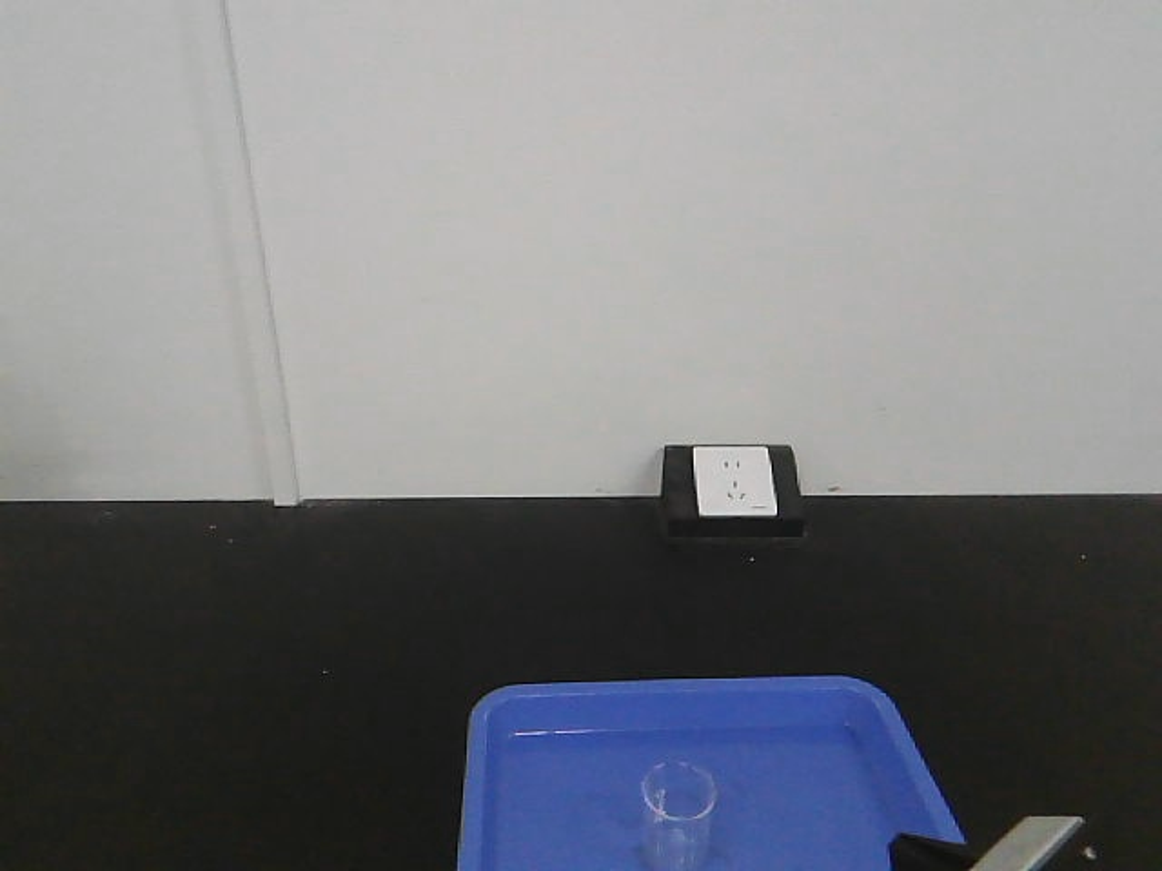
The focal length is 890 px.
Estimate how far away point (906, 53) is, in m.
0.860
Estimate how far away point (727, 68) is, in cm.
86.2
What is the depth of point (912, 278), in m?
0.955
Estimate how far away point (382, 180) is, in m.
0.895
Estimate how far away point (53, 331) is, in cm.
95.8
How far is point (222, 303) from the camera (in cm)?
95.6
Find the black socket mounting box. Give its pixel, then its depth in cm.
(710, 492), 96.9 cm
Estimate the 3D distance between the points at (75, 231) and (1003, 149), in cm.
94.6
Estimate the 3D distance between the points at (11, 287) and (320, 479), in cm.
37.3
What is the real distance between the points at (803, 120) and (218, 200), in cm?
59.3
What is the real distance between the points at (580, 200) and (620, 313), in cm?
12.8
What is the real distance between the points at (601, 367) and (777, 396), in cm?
20.0
